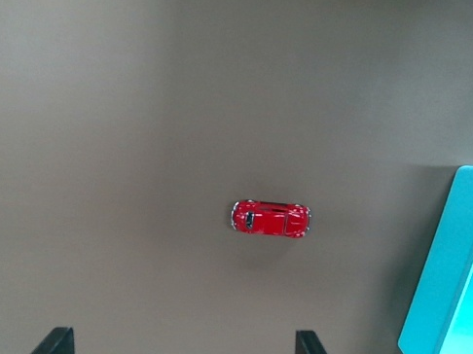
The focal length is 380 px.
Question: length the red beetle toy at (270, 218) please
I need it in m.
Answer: Approximately 0.108 m.

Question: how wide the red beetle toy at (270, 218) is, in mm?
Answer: Approximately 45 mm.

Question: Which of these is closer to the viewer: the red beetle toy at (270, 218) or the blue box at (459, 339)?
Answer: The red beetle toy.

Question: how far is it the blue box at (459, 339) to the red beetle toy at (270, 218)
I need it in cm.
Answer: Approximately 38.6 cm.

